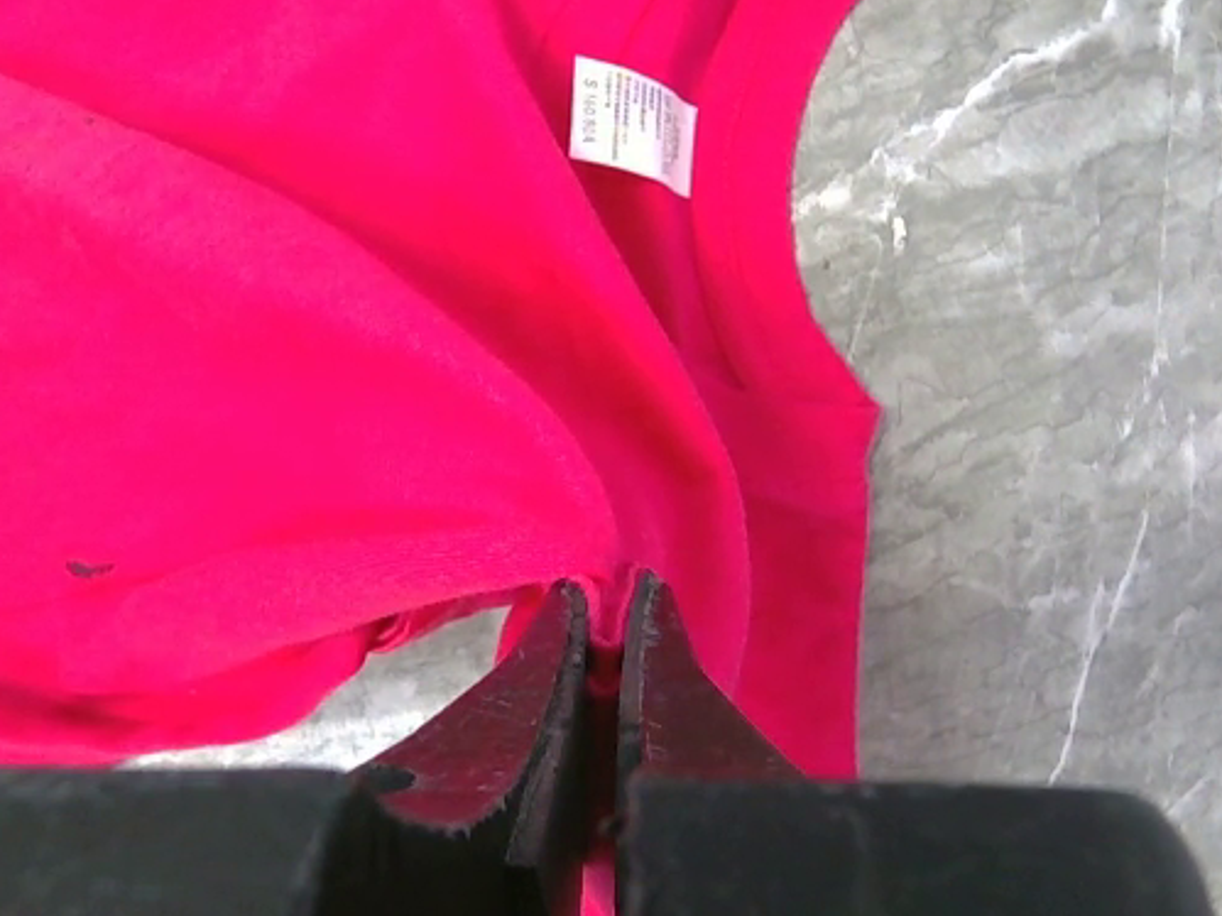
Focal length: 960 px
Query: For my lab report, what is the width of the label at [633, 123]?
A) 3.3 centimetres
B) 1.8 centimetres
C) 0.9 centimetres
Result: A)
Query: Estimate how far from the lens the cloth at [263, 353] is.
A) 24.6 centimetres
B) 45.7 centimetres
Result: A)
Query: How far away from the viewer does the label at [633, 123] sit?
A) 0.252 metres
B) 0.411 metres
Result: A)
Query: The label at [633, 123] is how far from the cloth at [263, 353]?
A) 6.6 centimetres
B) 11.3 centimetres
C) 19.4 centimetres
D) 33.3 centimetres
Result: B)
